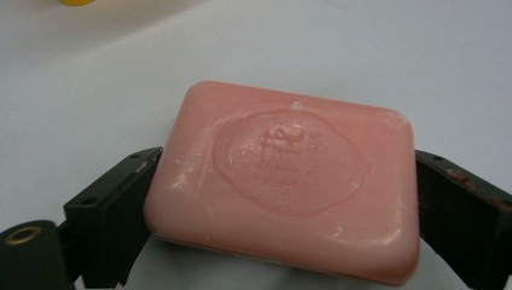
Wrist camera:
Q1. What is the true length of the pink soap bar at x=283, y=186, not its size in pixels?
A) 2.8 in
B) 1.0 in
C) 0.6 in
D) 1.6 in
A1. A) 2.8 in

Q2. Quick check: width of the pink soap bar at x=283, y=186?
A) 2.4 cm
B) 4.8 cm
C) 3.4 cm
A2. B) 4.8 cm

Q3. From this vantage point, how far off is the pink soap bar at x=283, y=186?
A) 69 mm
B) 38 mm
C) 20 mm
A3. A) 69 mm

